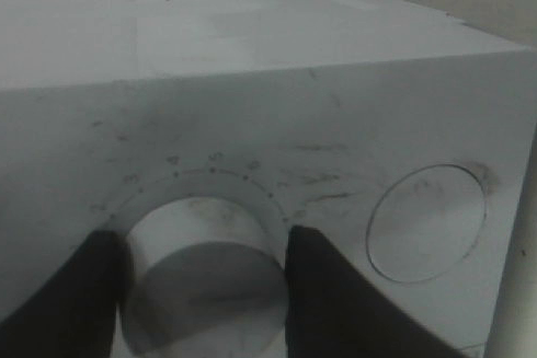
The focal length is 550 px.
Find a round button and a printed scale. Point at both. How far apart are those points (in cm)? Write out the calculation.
Round button: at (426, 222), depth ≈ 14.5 cm
Printed scale: at (210, 161), depth ≈ 12.3 cm
Difference across the image ≈ 6.0 cm
Depth difference = 14.5 - 12.3 = 2.2 cm
Straight-line distance = sqrt(difference across the image^2 + depth difference^2) = sqrt(6.0^2 + 2.2^2) = 6.4 cm
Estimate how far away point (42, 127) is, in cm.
11.2
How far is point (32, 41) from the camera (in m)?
0.15
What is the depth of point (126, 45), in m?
0.14
